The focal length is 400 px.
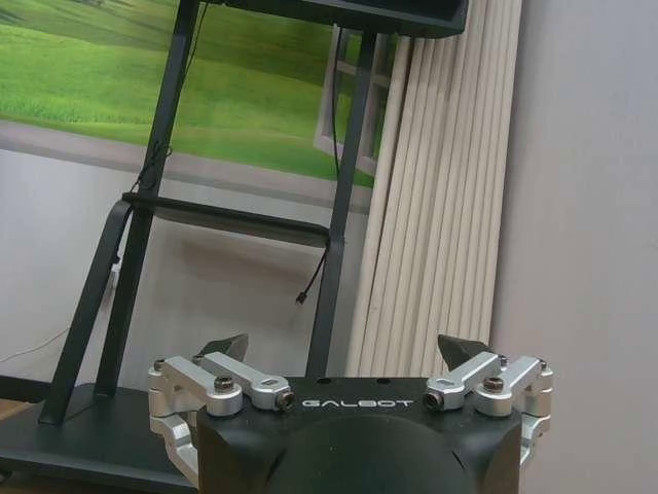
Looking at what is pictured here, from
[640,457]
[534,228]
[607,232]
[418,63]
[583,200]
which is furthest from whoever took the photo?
[418,63]

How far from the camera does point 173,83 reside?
108.5cm

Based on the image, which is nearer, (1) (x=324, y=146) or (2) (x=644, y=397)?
(2) (x=644, y=397)

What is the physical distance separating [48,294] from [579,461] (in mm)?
1353

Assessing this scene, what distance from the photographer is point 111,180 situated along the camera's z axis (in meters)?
1.18

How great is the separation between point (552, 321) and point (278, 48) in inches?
42.54

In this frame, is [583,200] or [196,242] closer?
[583,200]

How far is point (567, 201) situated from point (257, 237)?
31.70 inches

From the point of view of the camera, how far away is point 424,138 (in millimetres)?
1117

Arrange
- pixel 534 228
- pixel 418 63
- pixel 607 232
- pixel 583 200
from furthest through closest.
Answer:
pixel 418 63
pixel 534 228
pixel 583 200
pixel 607 232

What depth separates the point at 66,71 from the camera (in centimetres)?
119.4

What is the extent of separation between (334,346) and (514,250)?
0.57 m

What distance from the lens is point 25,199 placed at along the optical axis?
1.16m

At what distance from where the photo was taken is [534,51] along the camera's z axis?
45.28 inches

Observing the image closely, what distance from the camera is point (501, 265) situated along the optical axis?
1125 millimetres

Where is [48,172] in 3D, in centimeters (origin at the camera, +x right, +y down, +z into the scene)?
(-80.3, -22.8, 117.0)

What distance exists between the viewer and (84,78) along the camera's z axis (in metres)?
1.20

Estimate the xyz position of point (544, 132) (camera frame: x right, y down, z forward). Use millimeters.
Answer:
(573, -305, 1033)

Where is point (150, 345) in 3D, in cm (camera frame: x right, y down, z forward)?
(-49.8, 27.5, 115.8)

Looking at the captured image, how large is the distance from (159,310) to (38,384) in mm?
388

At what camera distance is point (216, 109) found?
1.22 metres

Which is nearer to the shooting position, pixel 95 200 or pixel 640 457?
pixel 640 457

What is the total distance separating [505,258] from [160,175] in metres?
0.97
